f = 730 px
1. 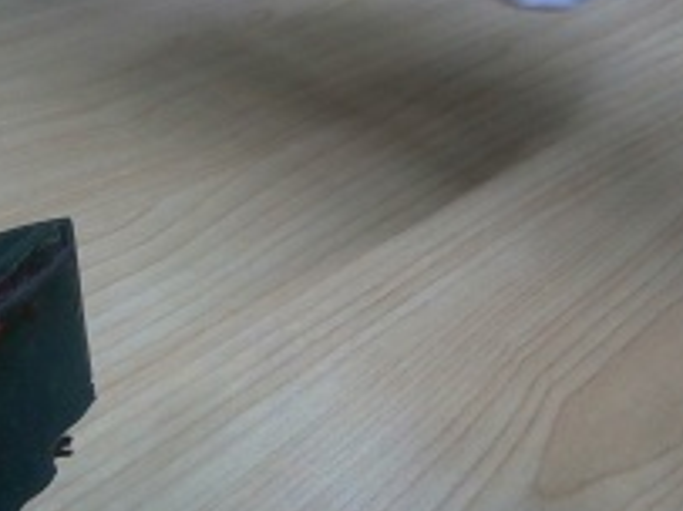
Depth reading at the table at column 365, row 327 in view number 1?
17.3 cm
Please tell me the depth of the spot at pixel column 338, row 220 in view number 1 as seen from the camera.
20.4 cm
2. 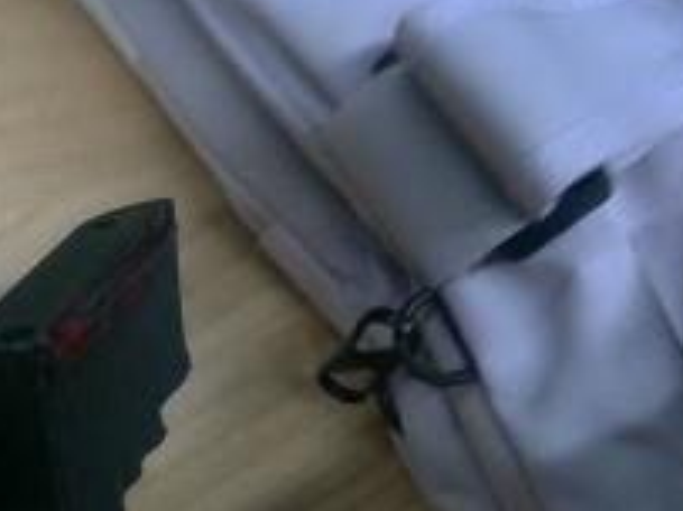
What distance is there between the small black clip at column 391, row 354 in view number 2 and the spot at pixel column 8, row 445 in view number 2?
4.6 cm
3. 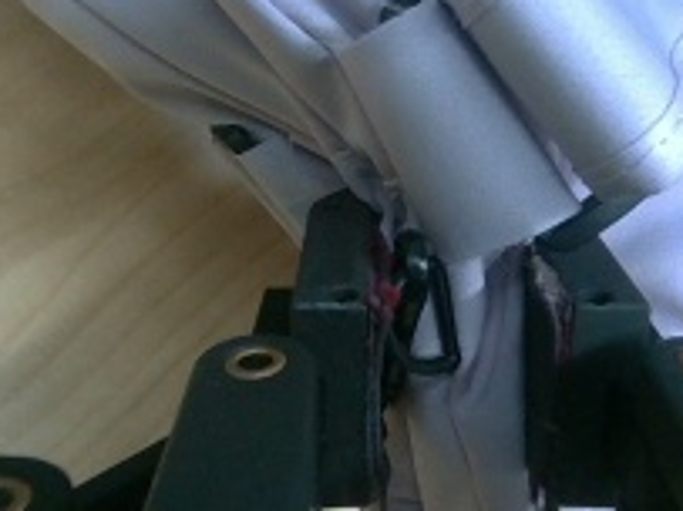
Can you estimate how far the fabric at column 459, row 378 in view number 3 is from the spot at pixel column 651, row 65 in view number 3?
4.2 cm
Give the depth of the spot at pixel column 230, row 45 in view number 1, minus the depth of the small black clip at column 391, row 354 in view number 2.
19.6 cm
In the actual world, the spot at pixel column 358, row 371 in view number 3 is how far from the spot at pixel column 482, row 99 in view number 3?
3.2 cm
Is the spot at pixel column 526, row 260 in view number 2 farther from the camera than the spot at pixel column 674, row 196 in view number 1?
No
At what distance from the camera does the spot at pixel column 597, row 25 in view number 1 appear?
30.1 cm
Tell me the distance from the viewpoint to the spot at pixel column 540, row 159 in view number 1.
22.6 cm
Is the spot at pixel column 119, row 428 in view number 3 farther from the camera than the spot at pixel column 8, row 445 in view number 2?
Yes
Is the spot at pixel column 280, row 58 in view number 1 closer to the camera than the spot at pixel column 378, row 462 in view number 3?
No
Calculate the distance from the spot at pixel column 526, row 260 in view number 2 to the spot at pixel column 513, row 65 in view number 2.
2.4 cm
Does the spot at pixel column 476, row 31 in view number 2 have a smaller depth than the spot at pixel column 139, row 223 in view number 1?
Yes
